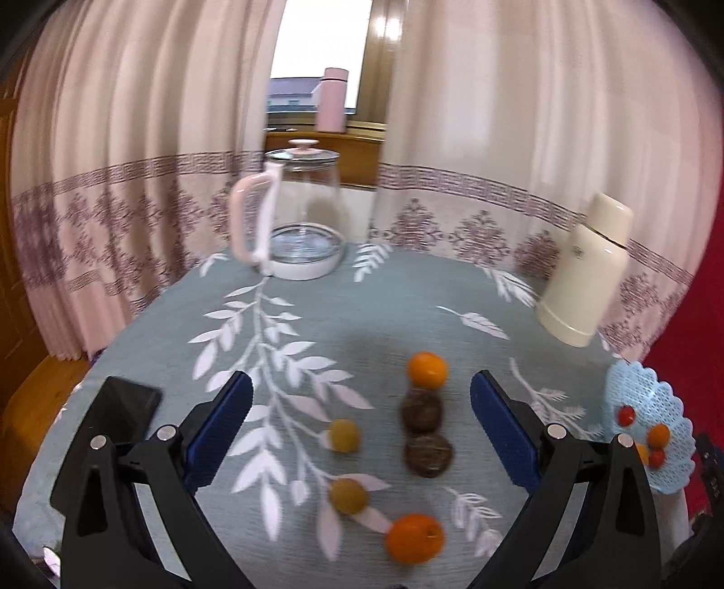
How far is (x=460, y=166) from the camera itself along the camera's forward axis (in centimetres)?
50.3

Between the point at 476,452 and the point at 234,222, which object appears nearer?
the point at 476,452

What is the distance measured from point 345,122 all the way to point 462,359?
21.59 inches

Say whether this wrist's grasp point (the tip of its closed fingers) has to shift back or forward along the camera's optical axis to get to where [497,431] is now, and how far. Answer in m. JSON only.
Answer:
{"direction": "back", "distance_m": 0.049}

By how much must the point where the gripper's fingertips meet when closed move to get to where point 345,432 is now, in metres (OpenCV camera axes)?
(-0.011, 0.072, 0.070)

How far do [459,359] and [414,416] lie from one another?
0.117m

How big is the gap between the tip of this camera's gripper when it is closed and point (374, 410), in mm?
134

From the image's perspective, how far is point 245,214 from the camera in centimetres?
34.3

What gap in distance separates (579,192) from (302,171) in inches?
23.90

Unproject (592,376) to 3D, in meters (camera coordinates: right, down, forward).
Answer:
(0.346, 0.117, 0.294)

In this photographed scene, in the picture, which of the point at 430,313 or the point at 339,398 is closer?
the point at 339,398

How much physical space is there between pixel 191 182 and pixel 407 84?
0.507 meters

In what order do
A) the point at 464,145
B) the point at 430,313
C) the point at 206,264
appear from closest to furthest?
the point at 430,313
the point at 206,264
the point at 464,145

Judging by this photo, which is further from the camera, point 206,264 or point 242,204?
point 206,264

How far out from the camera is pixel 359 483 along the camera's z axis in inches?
6.59

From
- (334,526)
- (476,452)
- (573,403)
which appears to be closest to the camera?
(334,526)

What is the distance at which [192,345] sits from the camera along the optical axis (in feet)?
0.872

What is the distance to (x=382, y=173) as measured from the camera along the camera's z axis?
1.623 ft

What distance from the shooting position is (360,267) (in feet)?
1.550

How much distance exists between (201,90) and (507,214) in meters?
0.727

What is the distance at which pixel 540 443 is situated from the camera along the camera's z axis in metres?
0.060

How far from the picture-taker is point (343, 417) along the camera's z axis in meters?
0.233

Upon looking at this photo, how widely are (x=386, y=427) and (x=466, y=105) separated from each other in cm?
57.6

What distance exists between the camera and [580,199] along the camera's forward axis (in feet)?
1.551

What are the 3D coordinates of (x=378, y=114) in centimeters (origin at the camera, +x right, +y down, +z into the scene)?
(5.1, -47.2, 61.0)

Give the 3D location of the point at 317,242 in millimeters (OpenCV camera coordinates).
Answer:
(-69, -90, 449)

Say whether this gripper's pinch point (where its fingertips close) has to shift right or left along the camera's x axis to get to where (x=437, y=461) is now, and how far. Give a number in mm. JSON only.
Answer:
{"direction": "right", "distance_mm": 61}
